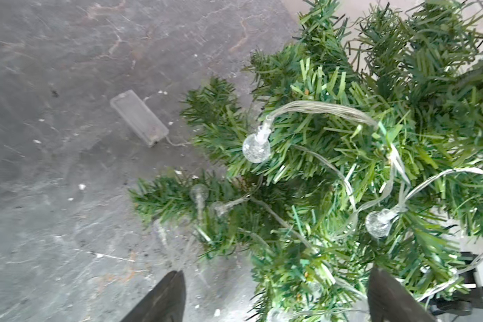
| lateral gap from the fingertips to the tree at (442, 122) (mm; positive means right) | 94 |
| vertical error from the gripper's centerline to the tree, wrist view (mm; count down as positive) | -32 |
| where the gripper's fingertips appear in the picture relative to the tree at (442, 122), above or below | below |
